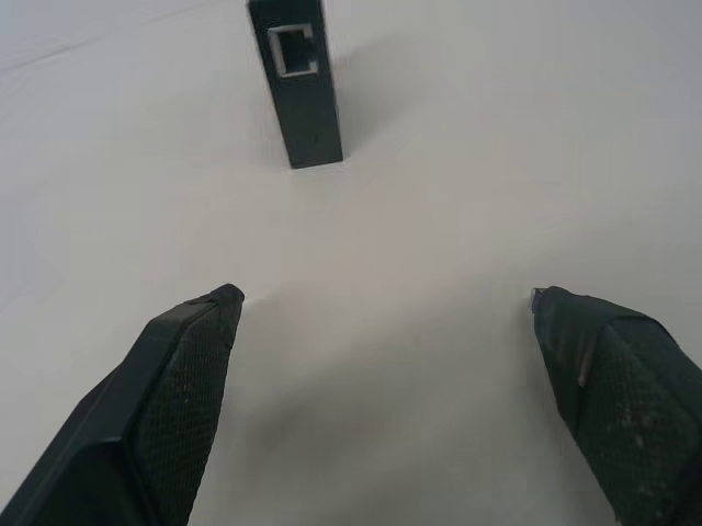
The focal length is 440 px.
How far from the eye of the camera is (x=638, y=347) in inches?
2.60

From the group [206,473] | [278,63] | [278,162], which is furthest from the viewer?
[278,162]

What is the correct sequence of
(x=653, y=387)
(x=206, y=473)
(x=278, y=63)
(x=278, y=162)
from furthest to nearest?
(x=278, y=162) > (x=278, y=63) > (x=206, y=473) > (x=653, y=387)

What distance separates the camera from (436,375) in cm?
9.9

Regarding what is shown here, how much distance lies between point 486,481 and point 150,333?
69 millimetres

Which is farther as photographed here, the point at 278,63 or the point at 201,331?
the point at 278,63

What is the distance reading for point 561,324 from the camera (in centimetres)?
8.4

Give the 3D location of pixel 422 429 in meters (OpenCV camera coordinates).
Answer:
(0.015, 0.035, 0.093)

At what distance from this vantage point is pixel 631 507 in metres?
0.06

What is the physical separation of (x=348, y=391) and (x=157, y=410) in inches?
1.83

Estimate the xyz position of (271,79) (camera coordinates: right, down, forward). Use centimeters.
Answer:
(-2.1, -4.9, 11.4)

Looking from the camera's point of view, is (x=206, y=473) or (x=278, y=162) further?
(x=278, y=162)

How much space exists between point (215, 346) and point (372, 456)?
0.04m

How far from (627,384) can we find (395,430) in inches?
1.83

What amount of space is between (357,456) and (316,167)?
8.9 centimetres

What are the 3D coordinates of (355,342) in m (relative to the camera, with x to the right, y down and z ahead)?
(0.001, 0.019, 0.105)

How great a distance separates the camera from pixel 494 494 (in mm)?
84

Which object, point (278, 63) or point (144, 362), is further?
point (278, 63)

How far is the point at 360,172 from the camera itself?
0.14 m

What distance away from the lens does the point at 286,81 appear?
0.376 ft

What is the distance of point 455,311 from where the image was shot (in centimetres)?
10.7

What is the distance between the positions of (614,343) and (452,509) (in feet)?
0.14

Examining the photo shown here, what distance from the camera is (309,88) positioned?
0.383ft
